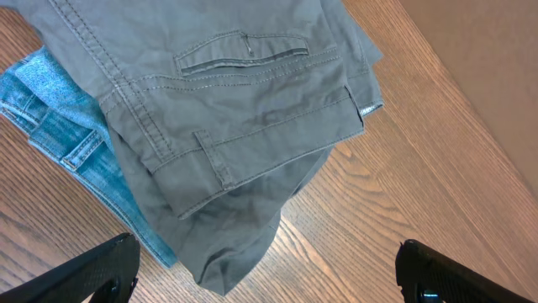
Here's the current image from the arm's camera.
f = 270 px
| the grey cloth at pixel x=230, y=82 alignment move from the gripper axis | Left: 3.1 cm, then up: 2.5 cm. |
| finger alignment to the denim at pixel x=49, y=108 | Left: 16.6 cm, then up: 1.2 cm. |
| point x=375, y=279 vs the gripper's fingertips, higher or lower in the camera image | Lower. |
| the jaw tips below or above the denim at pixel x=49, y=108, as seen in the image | Below. |
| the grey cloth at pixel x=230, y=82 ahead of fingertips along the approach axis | 15.2 cm. |
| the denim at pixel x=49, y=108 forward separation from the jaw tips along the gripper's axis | 12.7 cm. |
